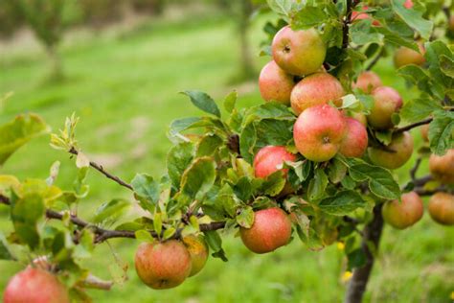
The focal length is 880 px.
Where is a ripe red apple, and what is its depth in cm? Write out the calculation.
Position in the image: (319, 132)
Opposite edges: (308, 159), (329, 105)
Size in the image = √((329 - 308)² + (159 - 105)²) = 58 px
Actual size ≈ 7.0 cm
Distance = focal length · actual size / size in the image = 880 · 7.0 / 58 = 106.2 cm
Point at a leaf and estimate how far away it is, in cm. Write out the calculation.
Position in the image: (342, 203)
Opposite edges: (320, 208), (362, 198)
Size in the image = √((362 - 320)² + (208 - 198)²) = 43 px
Actual size ≈ 5.6 cm
Distance = focal length · actual size / size in the image = 880 · 5.6 / 43 = 114.6 cm
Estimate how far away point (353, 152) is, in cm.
114.4
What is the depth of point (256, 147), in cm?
118.0
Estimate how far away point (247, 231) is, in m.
1.092
